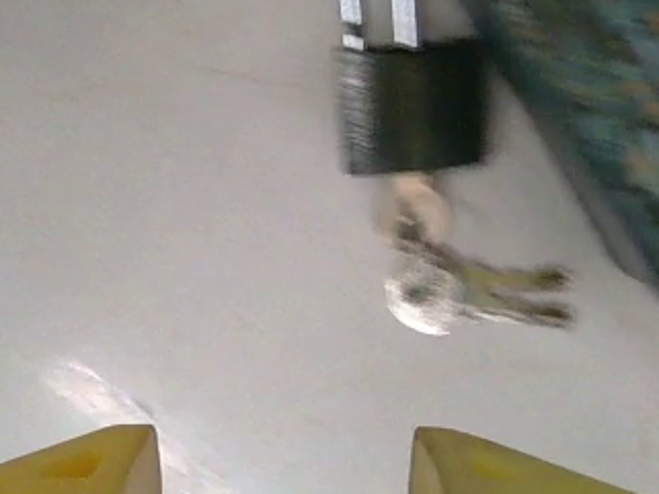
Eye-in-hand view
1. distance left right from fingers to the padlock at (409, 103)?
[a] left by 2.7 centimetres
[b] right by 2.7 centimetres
[b]
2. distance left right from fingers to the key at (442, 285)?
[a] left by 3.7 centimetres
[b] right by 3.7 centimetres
[b]
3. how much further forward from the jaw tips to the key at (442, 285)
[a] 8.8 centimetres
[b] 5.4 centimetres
[a]
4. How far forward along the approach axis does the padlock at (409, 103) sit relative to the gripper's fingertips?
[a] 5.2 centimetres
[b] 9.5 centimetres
[b]
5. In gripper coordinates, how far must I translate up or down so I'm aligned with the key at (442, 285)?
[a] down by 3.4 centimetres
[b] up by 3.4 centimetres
[a]
